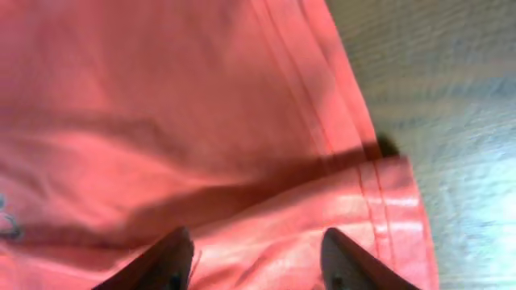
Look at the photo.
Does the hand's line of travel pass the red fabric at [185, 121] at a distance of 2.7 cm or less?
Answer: No.
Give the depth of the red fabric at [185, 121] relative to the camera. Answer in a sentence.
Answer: The red fabric at [185, 121] is at a depth of 14.8 cm.
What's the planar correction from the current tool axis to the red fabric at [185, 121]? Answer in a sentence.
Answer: To center the red fabric at [185, 121] on the tool axis, the gripper moves 4.0 cm left and 2.2 cm up.
